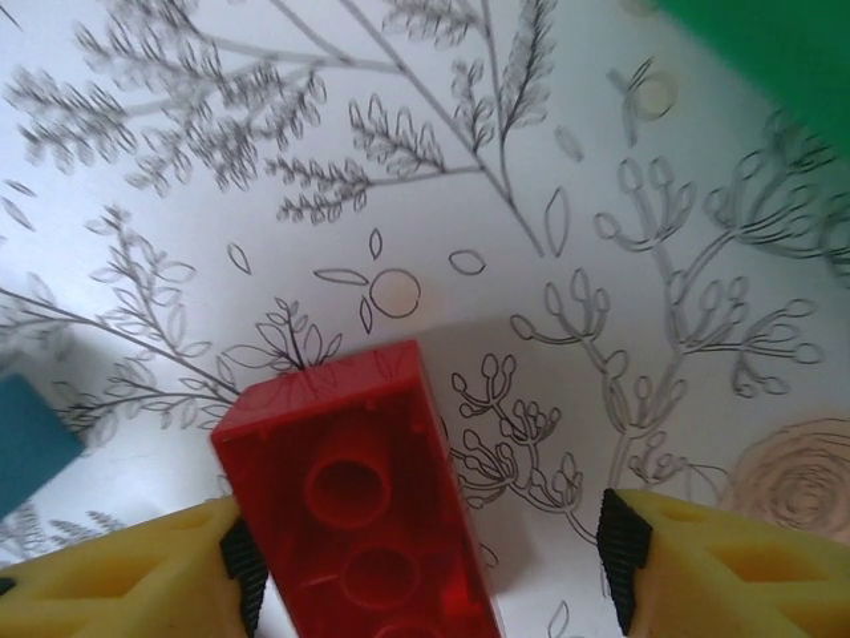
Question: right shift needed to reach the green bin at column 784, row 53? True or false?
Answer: True

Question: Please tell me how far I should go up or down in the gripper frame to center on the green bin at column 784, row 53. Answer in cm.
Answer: 8cm up

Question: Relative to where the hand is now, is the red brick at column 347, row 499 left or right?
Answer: Left

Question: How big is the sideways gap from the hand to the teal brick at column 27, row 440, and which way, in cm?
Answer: 7cm to the left

